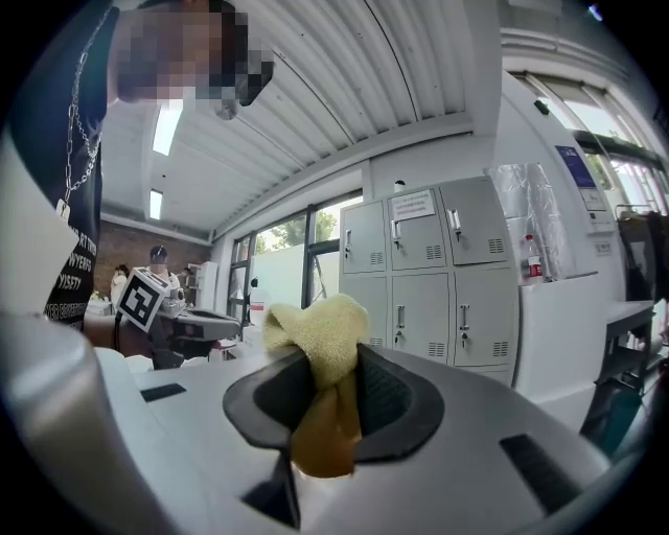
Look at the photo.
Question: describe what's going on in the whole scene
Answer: a black-tipped gripper is holding a yellowish cloth in a bright room with a white ribbed ceiling. grey metal lockers stand behind it, and a person in a dark top with a chain is close by on the left. more people and equipment are further back near the windows.

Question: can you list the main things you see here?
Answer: lockers, a cloth, a gripper, a bottle, windows, people

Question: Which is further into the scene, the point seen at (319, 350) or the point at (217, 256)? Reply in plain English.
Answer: Checking the point seen at (319, 350) against the point at (217, 256), the farther from the camera turns out to be the point at (217, 256).

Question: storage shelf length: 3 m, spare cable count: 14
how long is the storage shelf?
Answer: 3 m

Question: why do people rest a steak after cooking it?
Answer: so it keeps its juices

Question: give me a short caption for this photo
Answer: gripper holding a cloth near grey lockers

